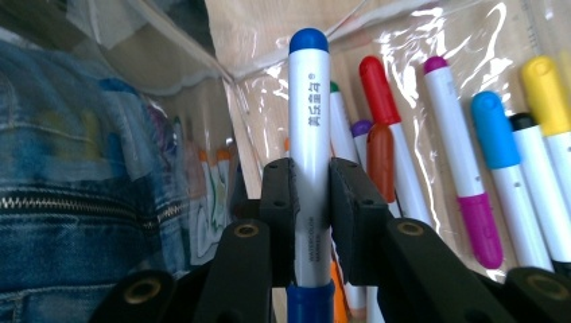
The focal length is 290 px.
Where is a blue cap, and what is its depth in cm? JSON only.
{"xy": [494, 133], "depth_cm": 17.4}
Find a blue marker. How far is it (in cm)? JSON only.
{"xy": [307, 151], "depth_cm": 9.4}
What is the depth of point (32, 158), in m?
0.182
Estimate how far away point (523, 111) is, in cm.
18.3
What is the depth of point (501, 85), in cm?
18.5
